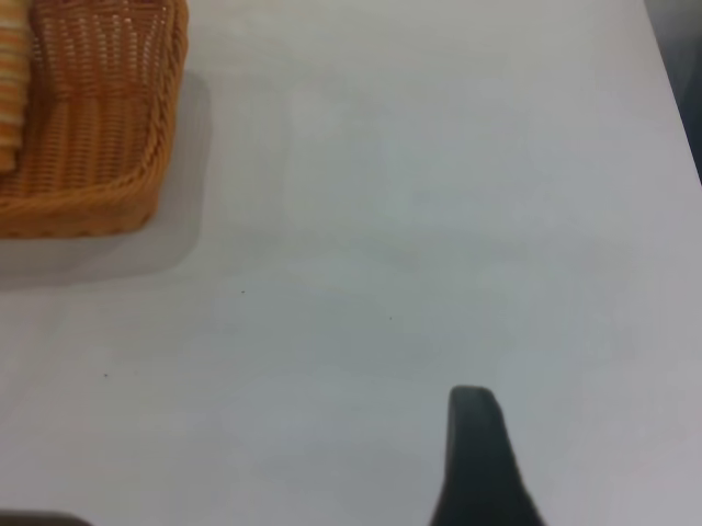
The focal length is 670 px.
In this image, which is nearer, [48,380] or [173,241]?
[48,380]

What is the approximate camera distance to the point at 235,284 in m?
0.469

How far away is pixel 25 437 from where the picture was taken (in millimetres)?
410

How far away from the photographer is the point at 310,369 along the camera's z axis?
1.446 ft

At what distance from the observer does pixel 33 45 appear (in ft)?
1.655

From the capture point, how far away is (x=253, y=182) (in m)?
0.515

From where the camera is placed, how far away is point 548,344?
0.459 metres

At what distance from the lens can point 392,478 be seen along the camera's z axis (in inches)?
16.10

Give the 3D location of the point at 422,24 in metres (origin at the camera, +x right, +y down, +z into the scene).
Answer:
(0.070, -0.222, 0.611)

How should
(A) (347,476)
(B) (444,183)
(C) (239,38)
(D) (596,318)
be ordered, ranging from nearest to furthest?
(A) (347,476) → (D) (596,318) → (B) (444,183) → (C) (239,38)

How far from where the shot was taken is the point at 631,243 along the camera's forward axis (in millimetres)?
504

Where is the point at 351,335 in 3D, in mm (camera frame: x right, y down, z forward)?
(4, 46, 454)

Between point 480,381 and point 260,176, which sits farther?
point 260,176

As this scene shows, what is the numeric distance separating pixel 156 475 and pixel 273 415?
0.077 m

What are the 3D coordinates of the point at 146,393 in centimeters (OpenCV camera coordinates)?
(-12.7, 8.0, 42.8)

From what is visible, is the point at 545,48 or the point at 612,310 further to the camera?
the point at 545,48

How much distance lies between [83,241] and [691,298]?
1.432 feet

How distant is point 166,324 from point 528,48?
1.309 feet

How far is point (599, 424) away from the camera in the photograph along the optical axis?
433 mm

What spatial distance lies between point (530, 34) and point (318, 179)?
0.835ft

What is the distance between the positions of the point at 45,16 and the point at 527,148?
1.253 ft

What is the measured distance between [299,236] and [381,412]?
5.68 inches

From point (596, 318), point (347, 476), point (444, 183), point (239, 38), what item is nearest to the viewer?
point (347, 476)
